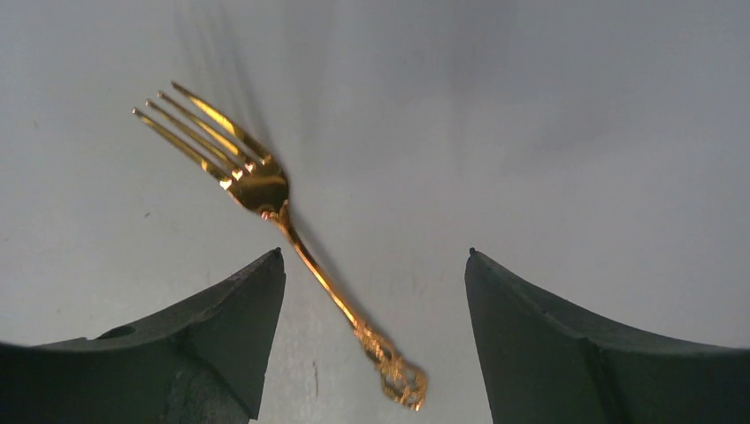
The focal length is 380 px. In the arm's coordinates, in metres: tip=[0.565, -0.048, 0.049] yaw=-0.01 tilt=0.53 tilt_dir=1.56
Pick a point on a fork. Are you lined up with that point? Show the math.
Fork: at (248, 174)
Where the gripper would land: (374, 223)
Offset right in the picture ≈ -0.056 m
Offset up in the picture ≈ 0.024 m
Picture right, in the arm's axes = (cos(yaw), sin(yaw)) = (cos(-0.01), sin(-0.01)) = (1.000, -0.010)
Picture up, in the arm's axes = (-sin(yaw), cos(yaw)) = (0.010, 1.000)
Move = offset right × picture right + offset up × picture up = -0.056 × (1.000, -0.010) + 0.024 × (0.010, 1.000) = (-0.056, 0.025) m
Goal = tip + move = (0.565, -0.048) + (-0.056, 0.025) = (0.509, -0.023) m
Length of the move = √((-0.056)² + 0.025²) = 0.061 m
Lined up (within 0.02 m)? 0.061 ≥ 0.02, so no
